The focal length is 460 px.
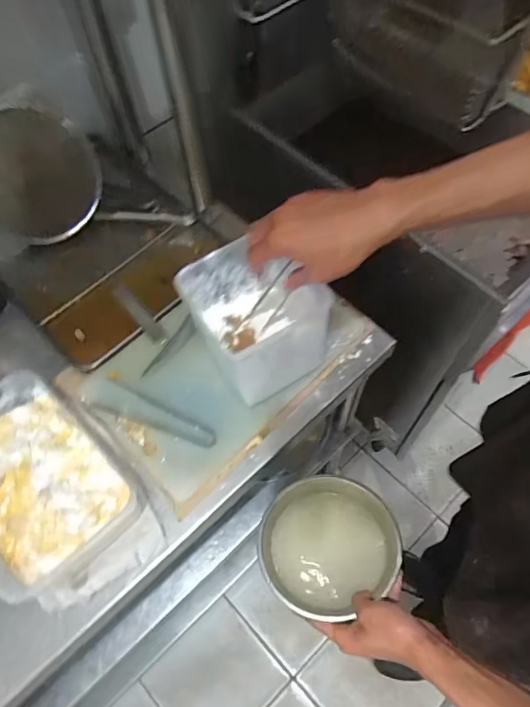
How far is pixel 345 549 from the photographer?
1.857 feet

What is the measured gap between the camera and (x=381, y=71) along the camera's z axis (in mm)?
953

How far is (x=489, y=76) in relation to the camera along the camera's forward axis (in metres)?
0.984

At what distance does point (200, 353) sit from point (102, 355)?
0.142 meters

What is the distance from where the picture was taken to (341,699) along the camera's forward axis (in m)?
1.112

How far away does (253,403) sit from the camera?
2.007ft

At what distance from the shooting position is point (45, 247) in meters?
0.779

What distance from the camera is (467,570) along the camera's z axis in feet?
2.087

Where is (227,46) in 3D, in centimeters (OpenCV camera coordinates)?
(-6.2, -50.8, 84.6)

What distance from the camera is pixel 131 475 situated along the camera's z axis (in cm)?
55.5

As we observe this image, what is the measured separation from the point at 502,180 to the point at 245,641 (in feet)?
4.050

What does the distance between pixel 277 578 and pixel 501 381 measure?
1176mm

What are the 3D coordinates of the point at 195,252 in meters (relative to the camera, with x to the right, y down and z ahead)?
(-0.107, -0.152, 0.747)

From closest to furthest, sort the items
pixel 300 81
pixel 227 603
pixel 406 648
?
pixel 406 648, pixel 300 81, pixel 227 603

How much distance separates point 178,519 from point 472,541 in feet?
1.324

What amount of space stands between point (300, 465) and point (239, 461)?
282mm

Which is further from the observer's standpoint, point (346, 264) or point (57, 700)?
point (57, 700)

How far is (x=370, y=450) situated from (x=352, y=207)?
1112mm

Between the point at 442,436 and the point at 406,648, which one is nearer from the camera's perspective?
the point at 406,648

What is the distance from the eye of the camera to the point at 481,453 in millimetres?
631

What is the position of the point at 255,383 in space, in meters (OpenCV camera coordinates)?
(-0.013, 0.044, 0.620)

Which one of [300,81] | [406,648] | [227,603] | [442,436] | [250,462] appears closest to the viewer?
[406,648]
